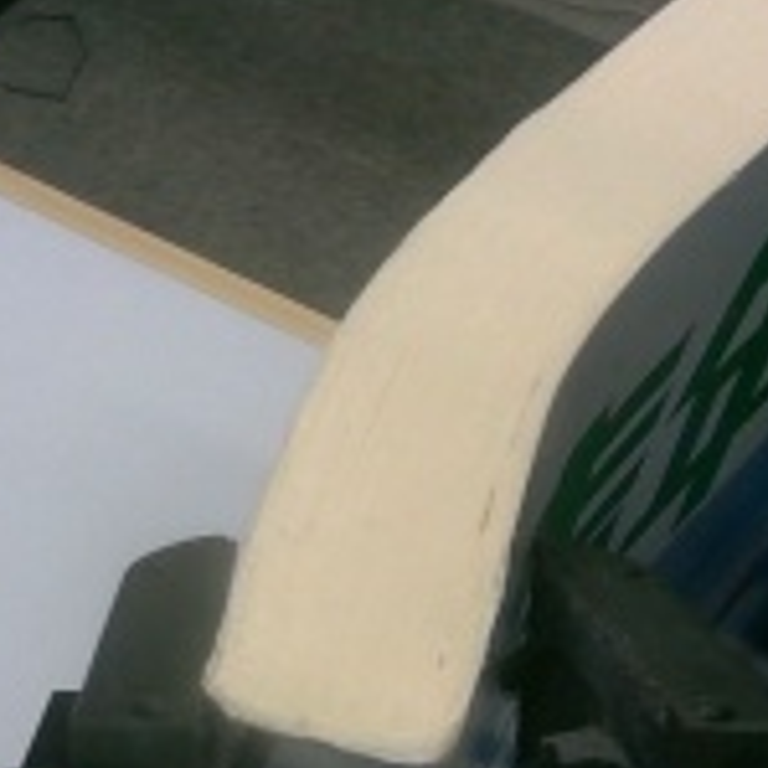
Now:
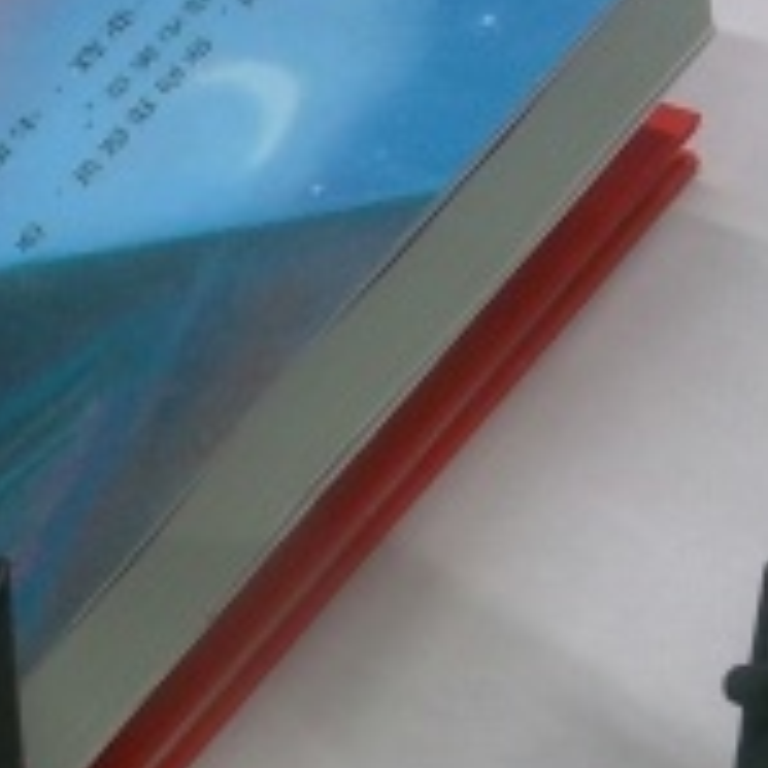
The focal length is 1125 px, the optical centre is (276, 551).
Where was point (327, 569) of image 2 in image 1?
out of view
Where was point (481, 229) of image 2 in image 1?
out of view
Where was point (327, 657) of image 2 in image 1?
out of view
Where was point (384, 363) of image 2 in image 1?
out of view
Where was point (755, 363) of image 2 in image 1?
out of view
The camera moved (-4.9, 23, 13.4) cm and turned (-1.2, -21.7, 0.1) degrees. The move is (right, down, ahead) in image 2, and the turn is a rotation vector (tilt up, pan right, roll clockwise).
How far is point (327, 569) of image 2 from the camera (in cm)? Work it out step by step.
Match in image 1: out of view, so can't triangulate
Depth by eye ≈ 15.8 cm
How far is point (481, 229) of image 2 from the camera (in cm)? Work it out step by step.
Match in image 1: out of view, so can't triangulate
Depth by eye ≈ 13.1 cm
